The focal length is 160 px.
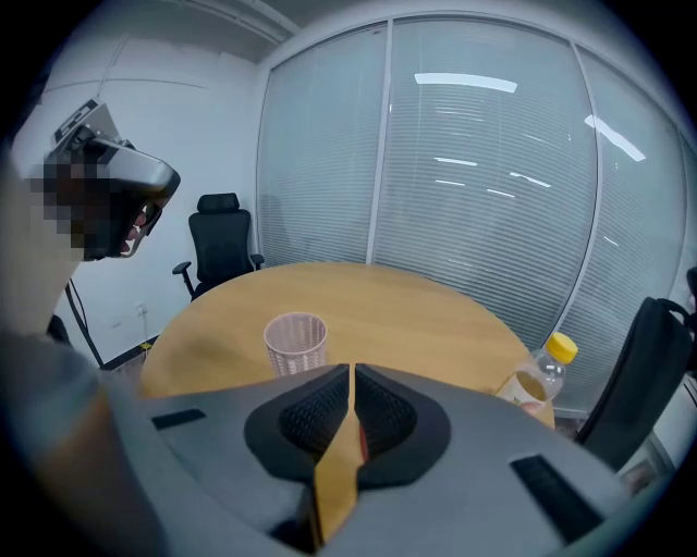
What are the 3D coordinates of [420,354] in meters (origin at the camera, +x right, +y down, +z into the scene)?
(0.146, 0.148, 0.307)

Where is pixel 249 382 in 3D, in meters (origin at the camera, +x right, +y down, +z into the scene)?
(-0.162, 0.162, 0.216)

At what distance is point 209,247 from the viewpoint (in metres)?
1.06

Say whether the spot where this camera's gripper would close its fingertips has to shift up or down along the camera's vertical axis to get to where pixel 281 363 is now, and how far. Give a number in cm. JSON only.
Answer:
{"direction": "down", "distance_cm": 4.7}

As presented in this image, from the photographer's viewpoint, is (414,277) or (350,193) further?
(350,193)

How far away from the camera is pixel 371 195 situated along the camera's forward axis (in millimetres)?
781

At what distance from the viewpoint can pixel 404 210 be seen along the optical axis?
0.73 m

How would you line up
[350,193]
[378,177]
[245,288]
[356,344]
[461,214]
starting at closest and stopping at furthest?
[356,344], [245,288], [461,214], [378,177], [350,193]

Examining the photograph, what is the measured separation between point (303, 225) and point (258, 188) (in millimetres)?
595

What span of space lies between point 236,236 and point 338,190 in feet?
3.06

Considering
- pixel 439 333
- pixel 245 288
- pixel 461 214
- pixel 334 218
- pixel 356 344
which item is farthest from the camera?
pixel 334 218

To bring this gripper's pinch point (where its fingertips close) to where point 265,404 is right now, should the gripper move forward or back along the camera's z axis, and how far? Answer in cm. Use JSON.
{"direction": "back", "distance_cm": 5.3}

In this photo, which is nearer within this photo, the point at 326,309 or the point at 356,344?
the point at 356,344

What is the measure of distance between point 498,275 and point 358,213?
2.498 ft

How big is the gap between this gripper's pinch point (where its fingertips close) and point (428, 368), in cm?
25.4

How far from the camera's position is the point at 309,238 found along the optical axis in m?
1.05

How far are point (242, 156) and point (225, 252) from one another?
2.844 ft

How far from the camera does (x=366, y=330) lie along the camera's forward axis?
0.37 meters

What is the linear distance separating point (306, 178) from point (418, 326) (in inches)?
40.76

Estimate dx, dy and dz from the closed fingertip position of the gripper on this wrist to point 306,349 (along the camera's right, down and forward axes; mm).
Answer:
(-71, 67, 168)

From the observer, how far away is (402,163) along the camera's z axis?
662 millimetres

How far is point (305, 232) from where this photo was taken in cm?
105.3

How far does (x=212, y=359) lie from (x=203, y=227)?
131.3cm

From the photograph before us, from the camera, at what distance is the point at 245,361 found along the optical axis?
0.25 meters

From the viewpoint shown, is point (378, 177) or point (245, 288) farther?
point (378, 177)

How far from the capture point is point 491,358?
284 millimetres

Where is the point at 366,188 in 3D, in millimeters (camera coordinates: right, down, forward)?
(85, -489, 782)
